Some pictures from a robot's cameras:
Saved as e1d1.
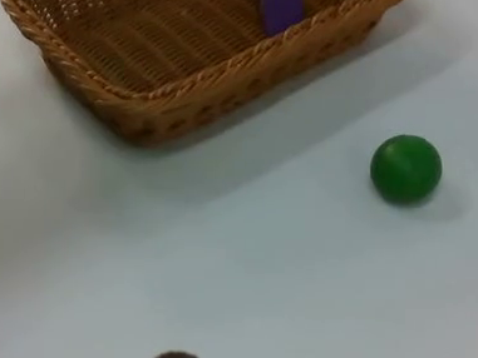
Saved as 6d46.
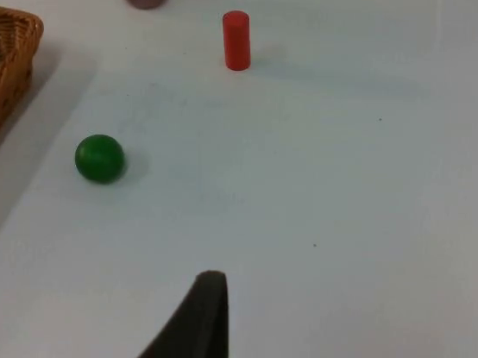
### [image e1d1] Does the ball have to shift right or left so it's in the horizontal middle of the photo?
Left

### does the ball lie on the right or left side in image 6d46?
Left

